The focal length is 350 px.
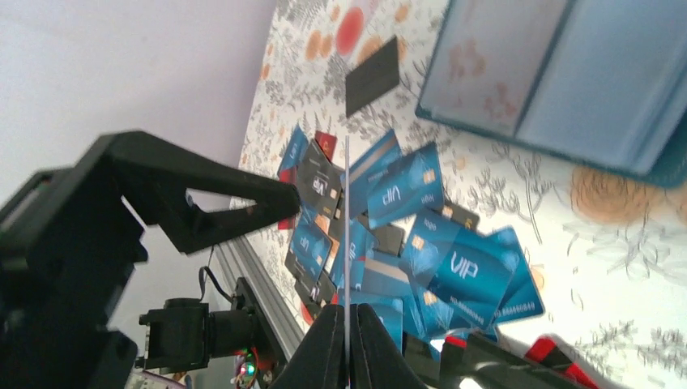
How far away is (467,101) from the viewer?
218 millimetres

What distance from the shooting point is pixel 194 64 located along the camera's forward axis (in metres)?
0.623

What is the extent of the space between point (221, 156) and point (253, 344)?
1.261ft

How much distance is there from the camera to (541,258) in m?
0.198

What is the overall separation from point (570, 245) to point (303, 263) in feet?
0.972

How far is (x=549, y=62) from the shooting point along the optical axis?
0.195 m

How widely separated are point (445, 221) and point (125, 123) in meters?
0.592

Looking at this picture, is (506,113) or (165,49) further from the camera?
(165,49)

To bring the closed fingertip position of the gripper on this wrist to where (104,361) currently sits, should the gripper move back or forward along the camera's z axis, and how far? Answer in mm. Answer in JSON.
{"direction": "forward", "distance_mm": 36}

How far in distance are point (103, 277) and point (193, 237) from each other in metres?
0.041

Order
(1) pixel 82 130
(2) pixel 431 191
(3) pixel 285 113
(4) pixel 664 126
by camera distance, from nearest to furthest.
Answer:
1. (4) pixel 664 126
2. (2) pixel 431 191
3. (3) pixel 285 113
4. (1) pixel 82 130

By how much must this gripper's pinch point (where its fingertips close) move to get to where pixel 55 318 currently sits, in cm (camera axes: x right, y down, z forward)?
(-10.4, 0.9, 2.6)

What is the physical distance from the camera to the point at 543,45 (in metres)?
0.199

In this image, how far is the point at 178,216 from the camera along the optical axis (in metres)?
0.164

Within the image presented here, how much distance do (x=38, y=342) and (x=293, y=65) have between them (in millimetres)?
474

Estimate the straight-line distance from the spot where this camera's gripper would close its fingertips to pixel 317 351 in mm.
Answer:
31

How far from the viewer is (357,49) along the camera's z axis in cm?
38.1

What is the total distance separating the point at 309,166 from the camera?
1.423 feet

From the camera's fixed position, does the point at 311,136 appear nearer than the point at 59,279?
No

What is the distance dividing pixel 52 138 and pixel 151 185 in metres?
0.570

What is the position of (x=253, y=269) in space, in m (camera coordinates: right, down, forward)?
(-0.146, 0.115, 0.559)

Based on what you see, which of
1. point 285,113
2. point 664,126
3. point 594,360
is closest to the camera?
point 664,126

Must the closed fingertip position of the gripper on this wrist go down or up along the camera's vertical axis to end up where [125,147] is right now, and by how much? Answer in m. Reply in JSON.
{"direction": "up", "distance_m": 0.055}

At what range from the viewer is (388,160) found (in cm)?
31.7

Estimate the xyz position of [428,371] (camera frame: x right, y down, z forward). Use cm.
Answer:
(6.0, 12.4, 24.7)

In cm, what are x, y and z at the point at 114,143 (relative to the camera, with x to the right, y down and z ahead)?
(-9.9, -2.3, 14.8)

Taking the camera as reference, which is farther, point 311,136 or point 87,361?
point 311,136
